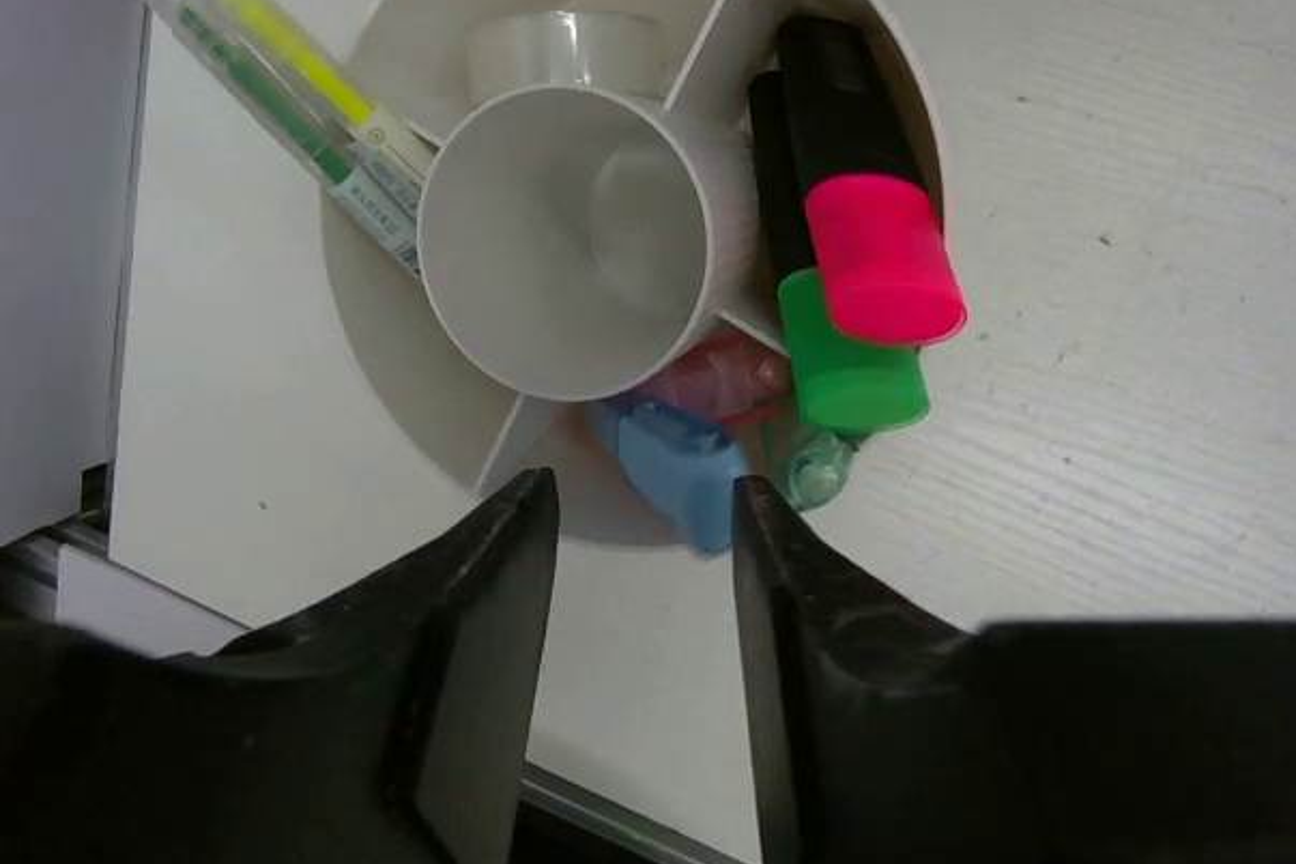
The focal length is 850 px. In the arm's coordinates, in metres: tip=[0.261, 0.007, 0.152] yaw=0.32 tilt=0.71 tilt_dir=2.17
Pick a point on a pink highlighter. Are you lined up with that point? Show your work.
Pink highlighter: at (890, 286)
Going straight down, the gripper lands at: (695, 432)
Offset right in the picture ≈ 0.041 m
Offset up in the picture ≈ 0.035 m
Picture right, in the arm's axes = (cos(yaw), sin(yaw)) = (cos(0.32), sin(0.32)) = (0.949, 0.315)
Picture up, in the arm's axes = (-sin(yaw), cos(yaw)) = (-0.315, 0.949)
Move = offset right × picture right + offset up × picture up = 0.041 × (0.949, 0.315) + 0.035 × (-0.315, 0.949) = (0.028, 0.046) m
Target = tip + move = (0.261, 0.007) + (0.028, 0.046) = (0.289, 0.053) m
Distance to move = √(0.028² + 0.046²) = 0.054 m
Lined up (within 0.02 m)? 0.054 ≥ 0.02, so no
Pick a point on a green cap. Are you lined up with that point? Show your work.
Green cap: at (856, 387)
Going straight down, the gripper lands at: (695, 432)
Offset right in the picture ≈ 0.036 m
Offset up in the picture ≈ 0.016 m
Picture right, in the arm's axes = (cos(yaw), sin(yaw)) = (cos(0.32), sin(0.32)) = (0.949, 0.315)
Picture up, in the arm's axes = (-sin(yaw), cos(yaw)) = (-0.315, 0.949)
Move = offset right × picture right + offset up × picture up = 0.036 × (0.949, 0.315) + 0.016 × (-0.315, 0.949) = (0.029, 0.027) m
Target = tip + move = (0.261, 0.007) + (0.029, 0.027) = (0.290, 0.034) m
Distance to move = √(0.029² + 0.027²) = 0.040 m
Lined up (within 0.02 m)? 0.040 ≥ 0.02, so no
